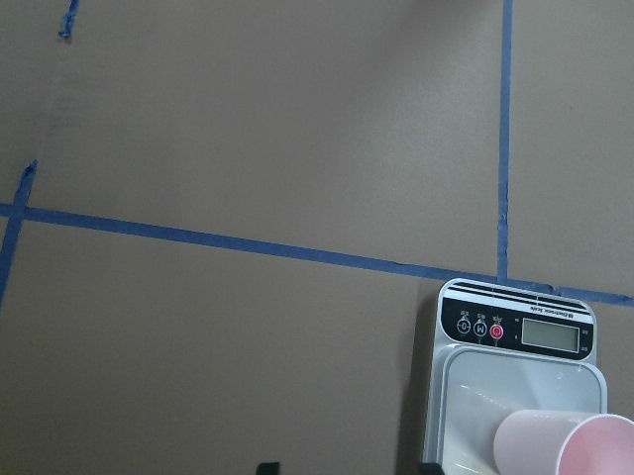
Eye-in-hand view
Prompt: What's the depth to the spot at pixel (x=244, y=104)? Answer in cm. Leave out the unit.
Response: 39.7

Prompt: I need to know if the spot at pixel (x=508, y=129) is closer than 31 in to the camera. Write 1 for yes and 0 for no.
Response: 1

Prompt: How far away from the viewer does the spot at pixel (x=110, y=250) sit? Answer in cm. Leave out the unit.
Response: 35.5

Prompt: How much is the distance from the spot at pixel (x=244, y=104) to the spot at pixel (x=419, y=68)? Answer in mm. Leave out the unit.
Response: 170

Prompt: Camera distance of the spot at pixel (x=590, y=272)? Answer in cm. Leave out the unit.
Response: 42.9

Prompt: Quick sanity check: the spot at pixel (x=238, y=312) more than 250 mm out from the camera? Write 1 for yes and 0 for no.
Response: 1

